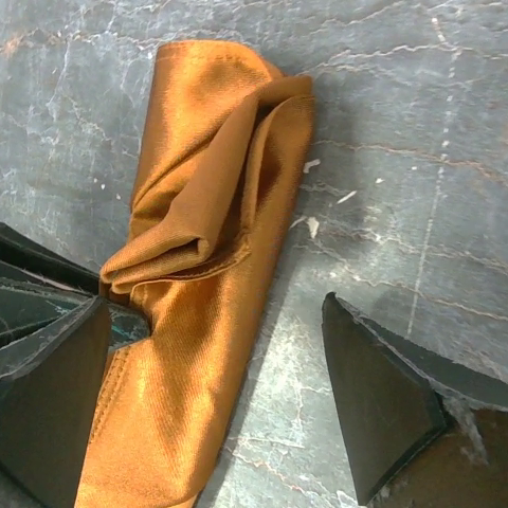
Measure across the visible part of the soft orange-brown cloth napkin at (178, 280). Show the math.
Actual size ≈ 6.8 cm
Opposite edges: (107, 262), (264, 302)
Apparent size = √((264 - 107)² + (302 - 262)²) = 162 px
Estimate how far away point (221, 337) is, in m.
0.19
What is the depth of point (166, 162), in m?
0.19
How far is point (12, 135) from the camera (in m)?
0.30
